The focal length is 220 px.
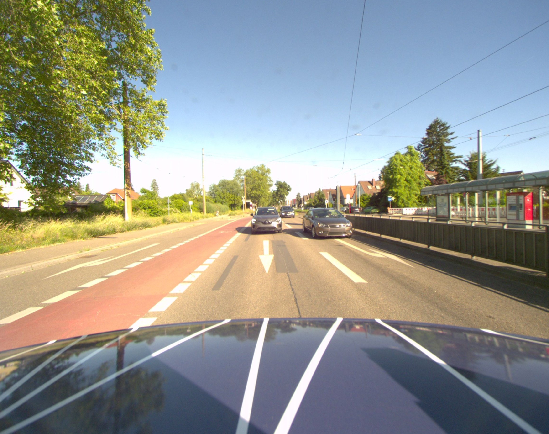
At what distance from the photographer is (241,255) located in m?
7.72

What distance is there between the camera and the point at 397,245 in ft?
27.6

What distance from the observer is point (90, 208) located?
27165mm

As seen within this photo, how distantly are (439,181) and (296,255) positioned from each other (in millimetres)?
45636

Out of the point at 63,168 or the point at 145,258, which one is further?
the point at 63,168

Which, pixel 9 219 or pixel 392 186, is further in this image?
pixel 392 186

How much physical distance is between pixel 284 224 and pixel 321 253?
12246 millimetres

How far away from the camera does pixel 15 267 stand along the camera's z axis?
6187 millimetres

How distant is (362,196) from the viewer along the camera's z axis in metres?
61.1

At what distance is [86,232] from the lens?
34.3ft

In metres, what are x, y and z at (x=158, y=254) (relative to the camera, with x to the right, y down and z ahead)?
(-4.43, 1.43, 8.18)

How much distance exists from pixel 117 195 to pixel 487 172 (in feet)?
303

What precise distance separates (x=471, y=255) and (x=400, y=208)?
35.4 metres

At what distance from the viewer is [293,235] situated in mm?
12254

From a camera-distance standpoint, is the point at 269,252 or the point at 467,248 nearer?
the point at 467,248

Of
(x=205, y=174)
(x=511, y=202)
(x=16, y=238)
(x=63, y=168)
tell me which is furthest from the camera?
(x=205, y=174)

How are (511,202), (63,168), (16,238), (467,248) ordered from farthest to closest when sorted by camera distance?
(511,202) → (63,168) → (16,238) → (467,248)

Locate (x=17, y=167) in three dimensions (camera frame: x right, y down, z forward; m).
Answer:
(-16.17, -3.11, 12.97)

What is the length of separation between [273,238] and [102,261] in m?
7.17

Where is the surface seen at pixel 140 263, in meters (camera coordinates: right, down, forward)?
(-4.31, 1.49, 6.86)

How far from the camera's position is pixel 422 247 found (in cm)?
715

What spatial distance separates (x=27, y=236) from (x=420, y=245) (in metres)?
15.4

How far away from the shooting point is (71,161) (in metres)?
12.2
